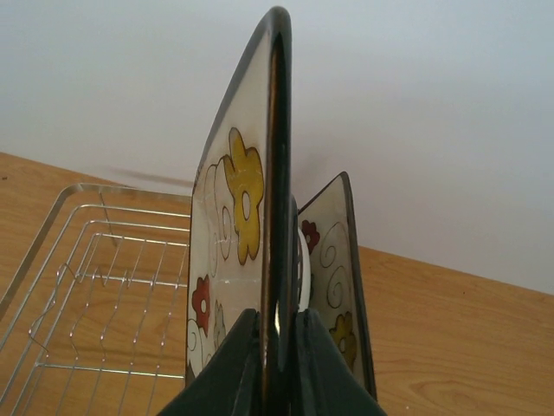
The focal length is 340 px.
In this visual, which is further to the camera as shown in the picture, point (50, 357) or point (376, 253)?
point (376, 253)

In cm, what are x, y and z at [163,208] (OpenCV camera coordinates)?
(-18.1, 0.3, 53.9)

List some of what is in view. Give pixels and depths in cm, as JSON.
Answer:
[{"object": "floral plate", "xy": [239, 198], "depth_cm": 11.8}]

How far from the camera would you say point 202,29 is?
323mm

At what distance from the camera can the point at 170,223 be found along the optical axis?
1.727ft

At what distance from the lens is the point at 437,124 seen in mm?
347

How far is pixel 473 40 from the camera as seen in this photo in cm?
27.9

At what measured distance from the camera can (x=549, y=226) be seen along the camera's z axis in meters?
0.425

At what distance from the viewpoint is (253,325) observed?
81 mm

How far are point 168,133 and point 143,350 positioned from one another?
27.4cm

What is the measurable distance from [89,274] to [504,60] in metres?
0.529

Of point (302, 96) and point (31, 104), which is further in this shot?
point (31, 104)

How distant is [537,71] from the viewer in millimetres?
286

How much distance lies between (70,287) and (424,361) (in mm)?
480

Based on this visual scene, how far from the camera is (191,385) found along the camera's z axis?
0.058 m

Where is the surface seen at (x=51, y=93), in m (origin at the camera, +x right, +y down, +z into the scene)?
(-0.291, -0.146, 0.433)

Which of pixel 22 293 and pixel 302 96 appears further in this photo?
pixel 22 293

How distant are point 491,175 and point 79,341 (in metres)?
0.525
